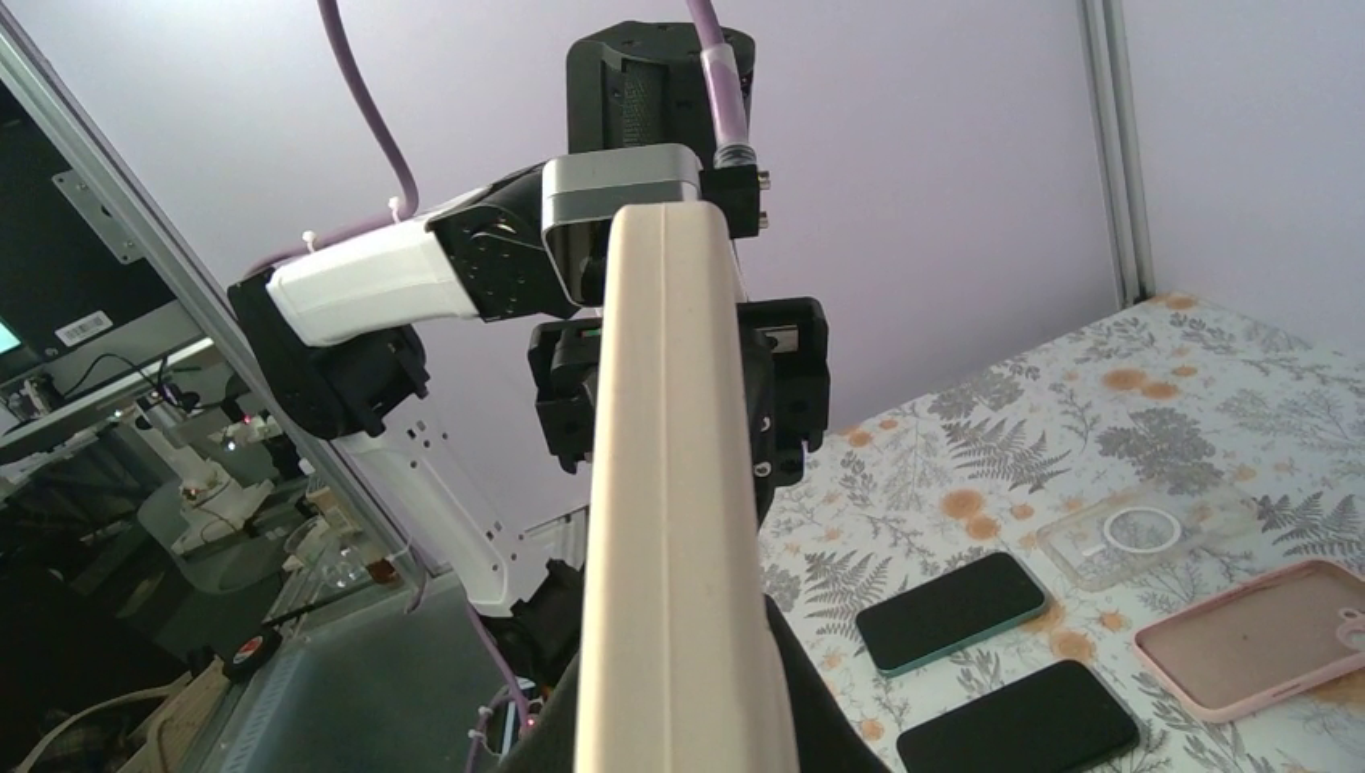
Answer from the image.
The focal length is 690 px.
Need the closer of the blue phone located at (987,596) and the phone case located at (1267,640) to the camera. The phone case
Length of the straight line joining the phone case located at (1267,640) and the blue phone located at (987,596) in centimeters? 17.9 cm
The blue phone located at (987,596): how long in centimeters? 14.8 cm
